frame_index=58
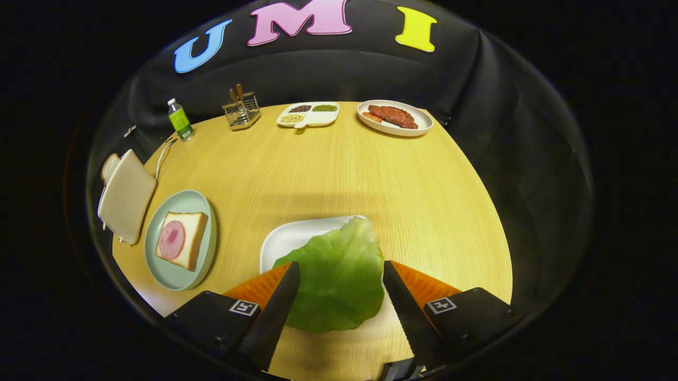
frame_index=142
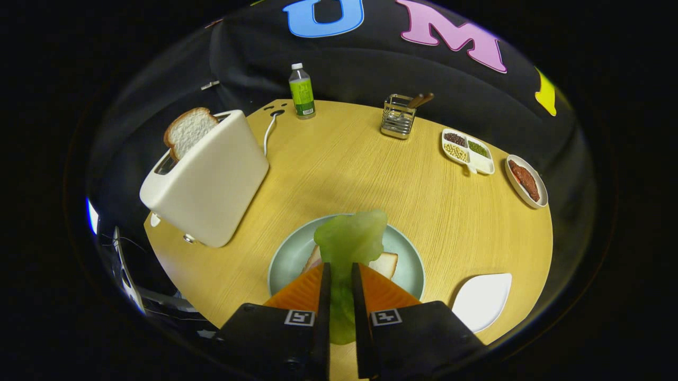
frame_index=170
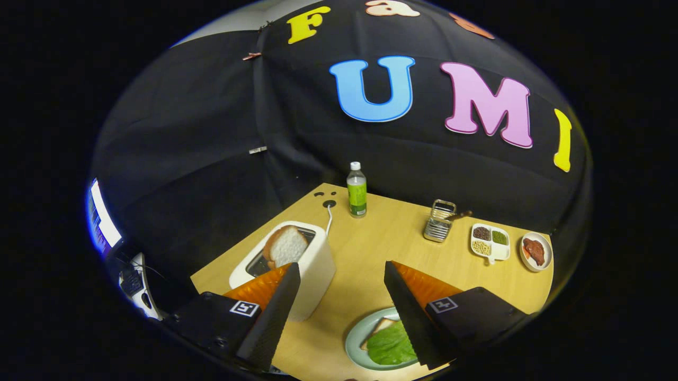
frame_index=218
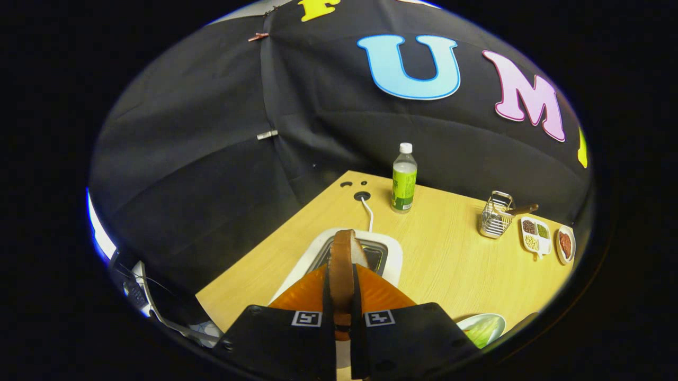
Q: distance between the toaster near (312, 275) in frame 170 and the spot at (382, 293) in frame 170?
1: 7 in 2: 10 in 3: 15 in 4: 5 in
1: 7 in
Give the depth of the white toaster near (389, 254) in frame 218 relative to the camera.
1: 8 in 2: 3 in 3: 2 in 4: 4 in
1: 8 in
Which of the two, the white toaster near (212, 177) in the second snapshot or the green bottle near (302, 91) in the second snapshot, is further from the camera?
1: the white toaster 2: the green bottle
2: the green bottle
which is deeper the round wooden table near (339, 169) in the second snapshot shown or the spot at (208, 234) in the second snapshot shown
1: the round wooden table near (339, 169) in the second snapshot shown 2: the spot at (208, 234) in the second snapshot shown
1: the round wooden table near (339, 169) in the second snapshot shown
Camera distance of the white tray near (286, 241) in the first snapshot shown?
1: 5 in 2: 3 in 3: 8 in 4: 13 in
3: 8 in
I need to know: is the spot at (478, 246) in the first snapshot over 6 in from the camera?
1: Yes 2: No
1: Yes
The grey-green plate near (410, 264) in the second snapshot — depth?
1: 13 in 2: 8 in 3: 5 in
2: 8 in
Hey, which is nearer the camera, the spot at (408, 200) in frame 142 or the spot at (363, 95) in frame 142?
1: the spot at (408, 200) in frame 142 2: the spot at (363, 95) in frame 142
1: the spot at (408, 200) in frame 142
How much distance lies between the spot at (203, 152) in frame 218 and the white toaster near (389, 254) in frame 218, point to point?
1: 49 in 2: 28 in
2: 28 in
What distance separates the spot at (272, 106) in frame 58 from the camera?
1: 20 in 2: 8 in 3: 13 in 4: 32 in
1: 20 in
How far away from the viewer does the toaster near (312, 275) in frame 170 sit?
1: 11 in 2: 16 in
1: 11 in
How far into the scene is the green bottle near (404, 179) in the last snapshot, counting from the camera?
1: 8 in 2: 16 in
2: 16 in
